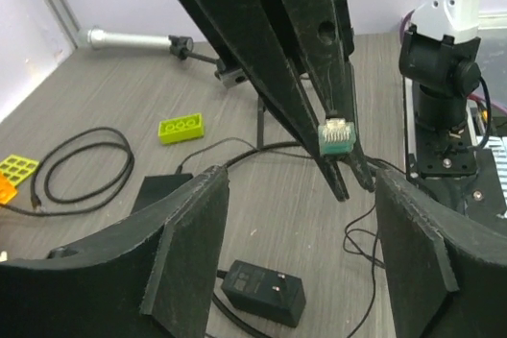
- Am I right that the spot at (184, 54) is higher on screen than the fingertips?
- Yes.
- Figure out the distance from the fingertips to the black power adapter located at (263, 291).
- 27.2 cm.
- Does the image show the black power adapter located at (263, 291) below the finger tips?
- Yes.
